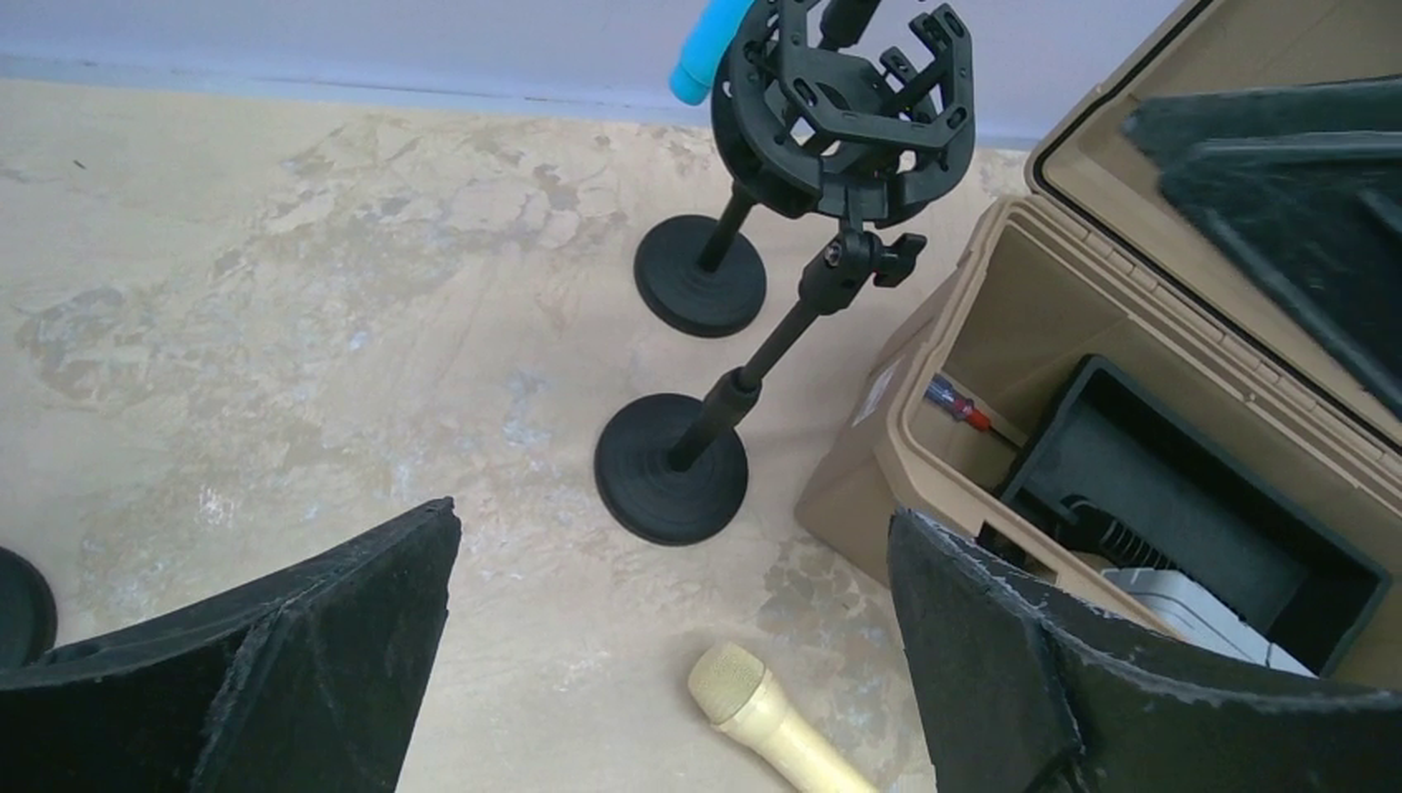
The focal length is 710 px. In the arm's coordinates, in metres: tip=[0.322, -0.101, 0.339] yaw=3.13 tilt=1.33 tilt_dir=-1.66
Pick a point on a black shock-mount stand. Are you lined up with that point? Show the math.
Black shock-mount stand: pixel (668, 455)
Where the gripper would land, going straight down: (532, 679)
Error right in the picture ≈ 0.073 m
Error up in the picture ≈ 0.144 m
Picture right, in the arm's axes = (cos(yaw), sin(yaw)) = (cos(3.13), sin(3.13)) = (-1.000, 0.012)
Picture up, in the arm's axes = (-sin(yaw), cos(yaw)) = (-0.012, -1.000)
Move = error right × picture right + error up × picture up = 0.073 × (-1.000, 0.012) + 0.144 × (-0.012, -1.000) = (-0.075, -0.143) m
New position = tip + move = (0.322, -0.101) + (-0.075, -0.143) = (0.247, -0.244) m
Distance to move = √((-0.075)² + (-0.143)²) = 0.161 m
Lined up (within 0.02 m)? 0.161 ≥ 0.02, so no
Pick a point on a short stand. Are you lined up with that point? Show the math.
Short stand: pixel (698, 268)
Where the gripper would land, going straight down: (532, 679)
Error right in the picture ≈ 0.092 m
Error up in the picture ≈ 0.307 m
Picture right, in the arm's axes = (cos(yaw), sin(yaw)) = (cos(3.13), sin(3.13)) = (-1.000, 0.012)
Picture up, in the arm's axes = (-sin(yaw), cos(yaw)) = (-0.012, -1.000)
Move = error right × picture right + error up × picture up = 0.092 × (-1.000, 0.012) + 0.307 × (-0.012, -1.000) = (-0.096, -0.306) m
New position = tip + move = (0.322, -0.101) + (-0.096, -0.306) = (0.226, -0.407) m
Distance to move = √((-0.096)² + (-0.306)²) = 0.321 m
Lined up (within 0.02 m)? 0.321 ≥ 0.02, so no
